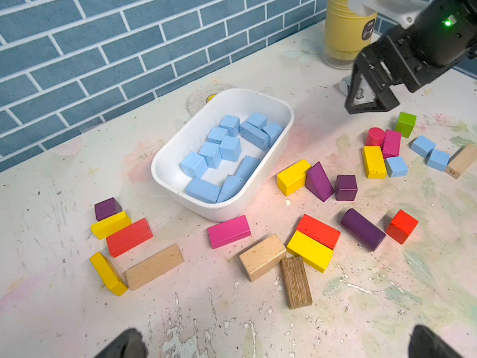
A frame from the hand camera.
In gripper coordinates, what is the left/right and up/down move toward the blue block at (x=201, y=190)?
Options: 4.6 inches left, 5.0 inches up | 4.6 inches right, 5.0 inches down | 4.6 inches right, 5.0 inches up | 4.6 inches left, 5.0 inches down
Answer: 4.6 inches left, 5.0 inches down
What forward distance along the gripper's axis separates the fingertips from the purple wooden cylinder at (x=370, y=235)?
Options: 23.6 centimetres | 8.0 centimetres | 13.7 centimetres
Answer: 23.6 centimetres
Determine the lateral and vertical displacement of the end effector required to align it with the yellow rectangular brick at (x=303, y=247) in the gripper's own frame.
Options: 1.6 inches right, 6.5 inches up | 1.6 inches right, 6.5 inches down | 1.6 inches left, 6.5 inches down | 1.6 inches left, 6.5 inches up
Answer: 1.6 inches right, 6.5 inches down
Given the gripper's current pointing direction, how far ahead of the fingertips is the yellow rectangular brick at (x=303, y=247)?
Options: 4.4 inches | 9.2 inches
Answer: 9.2 inches
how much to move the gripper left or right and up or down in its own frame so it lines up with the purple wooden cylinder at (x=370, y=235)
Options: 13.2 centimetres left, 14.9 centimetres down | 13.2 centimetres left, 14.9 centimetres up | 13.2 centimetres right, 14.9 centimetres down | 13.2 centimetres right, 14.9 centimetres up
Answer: 13.2 centimetres right, 14.9 centimetres down
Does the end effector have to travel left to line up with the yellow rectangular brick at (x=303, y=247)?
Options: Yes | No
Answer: No
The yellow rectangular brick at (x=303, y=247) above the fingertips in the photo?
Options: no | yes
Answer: yes
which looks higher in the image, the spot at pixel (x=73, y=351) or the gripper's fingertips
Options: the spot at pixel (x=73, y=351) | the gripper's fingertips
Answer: the gripper's fingertips
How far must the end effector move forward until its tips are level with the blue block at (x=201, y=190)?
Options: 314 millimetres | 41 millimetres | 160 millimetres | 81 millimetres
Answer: 314 millimetres
